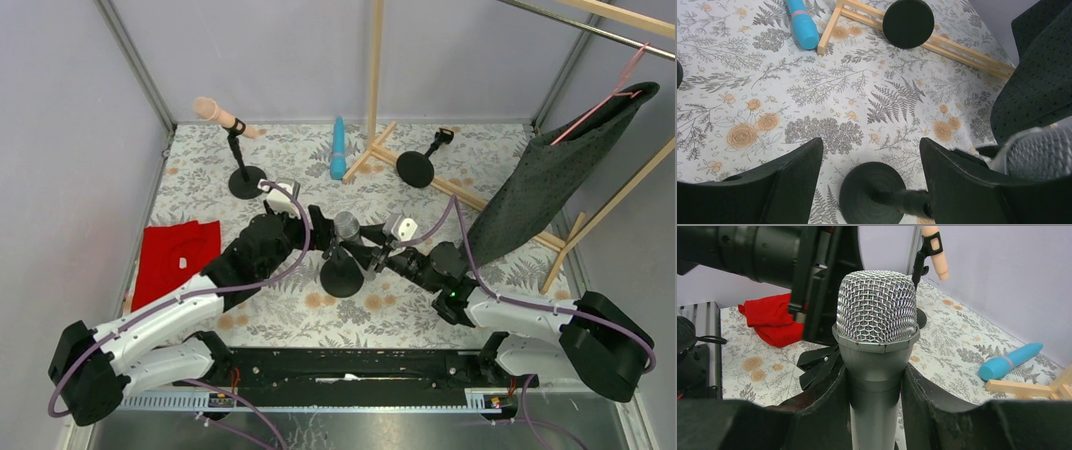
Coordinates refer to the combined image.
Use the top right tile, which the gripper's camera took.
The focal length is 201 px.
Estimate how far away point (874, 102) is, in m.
0.401
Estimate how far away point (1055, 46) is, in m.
0.402
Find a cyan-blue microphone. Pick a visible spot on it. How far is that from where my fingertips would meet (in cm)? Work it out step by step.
Where the fingertips would meet: pixel (872, 139), depth ≈ 14.9 cm
Cyan-blue microphone: pixel (802, 22), depth ≈ 37.7 cm
Forward = object depth - fingertip depth = 37.7 - 14.9 = 22.8 cm
Right of the fingertips ≈ -13.7 cm
Down from the fingertips ≈ -19.2 cm
Straight-line distance = sqrt(forward^2 + right^2 + down^2) = sqrt(22.8^2 + (-13.7)^2 + (-19.2)^2) = 32.8 cm
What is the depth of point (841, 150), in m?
0.341
